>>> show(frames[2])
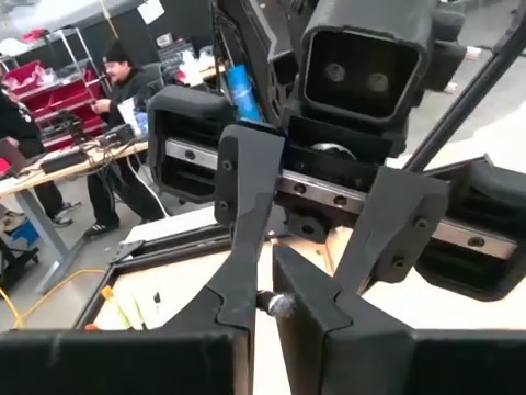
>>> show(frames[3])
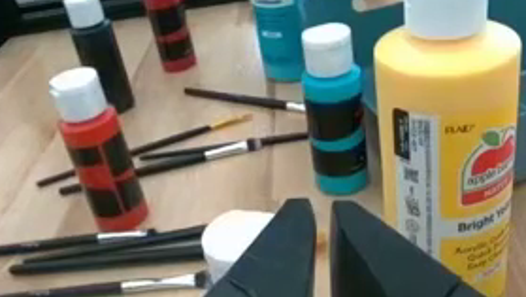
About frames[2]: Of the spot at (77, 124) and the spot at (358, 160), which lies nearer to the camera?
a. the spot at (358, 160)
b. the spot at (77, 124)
a
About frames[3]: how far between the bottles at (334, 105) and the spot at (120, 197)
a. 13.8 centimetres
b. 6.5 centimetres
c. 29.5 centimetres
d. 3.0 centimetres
a
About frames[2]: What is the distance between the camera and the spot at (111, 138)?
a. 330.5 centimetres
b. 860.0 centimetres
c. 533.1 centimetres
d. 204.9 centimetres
d
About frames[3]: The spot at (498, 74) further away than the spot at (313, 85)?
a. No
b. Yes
a
